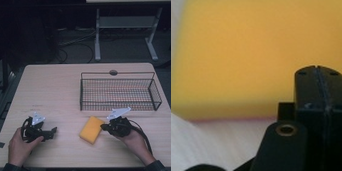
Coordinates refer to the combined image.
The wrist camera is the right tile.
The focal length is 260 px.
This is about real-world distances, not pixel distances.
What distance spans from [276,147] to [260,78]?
6.6 cm

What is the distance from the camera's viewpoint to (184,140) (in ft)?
0.504

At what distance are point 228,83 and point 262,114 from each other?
26 millimetres

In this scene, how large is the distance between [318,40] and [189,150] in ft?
0.298

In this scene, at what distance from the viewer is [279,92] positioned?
0.109 metres

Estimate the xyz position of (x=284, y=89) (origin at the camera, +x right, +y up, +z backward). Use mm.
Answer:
(12, -1, -109)

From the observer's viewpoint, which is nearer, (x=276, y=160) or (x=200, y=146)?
(x=276, y=160)

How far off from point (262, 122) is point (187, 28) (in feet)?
0.217

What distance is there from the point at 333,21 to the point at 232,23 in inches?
2.12

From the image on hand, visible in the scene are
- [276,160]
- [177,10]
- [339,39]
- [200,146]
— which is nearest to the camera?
[276,160]

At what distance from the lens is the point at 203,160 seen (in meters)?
0.147

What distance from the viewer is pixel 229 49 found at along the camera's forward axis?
0.137 metres

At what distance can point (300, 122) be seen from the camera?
74 millimetres

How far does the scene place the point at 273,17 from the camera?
141mm

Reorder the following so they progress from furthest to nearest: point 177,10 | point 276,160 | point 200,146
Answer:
point 177,10, point 200,146, point 276,160

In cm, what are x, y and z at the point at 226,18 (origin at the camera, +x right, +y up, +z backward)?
(-1.6, 3.7, -14.5)

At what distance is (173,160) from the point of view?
15.0 centimetres

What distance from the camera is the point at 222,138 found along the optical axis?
0.150 m

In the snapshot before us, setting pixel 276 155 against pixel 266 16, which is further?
pixel 266 16

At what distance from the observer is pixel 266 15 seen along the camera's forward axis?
0.142 metres

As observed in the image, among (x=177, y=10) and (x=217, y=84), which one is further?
(x=177, y=10)

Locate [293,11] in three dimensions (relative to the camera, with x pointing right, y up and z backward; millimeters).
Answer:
(20, 40, -140)
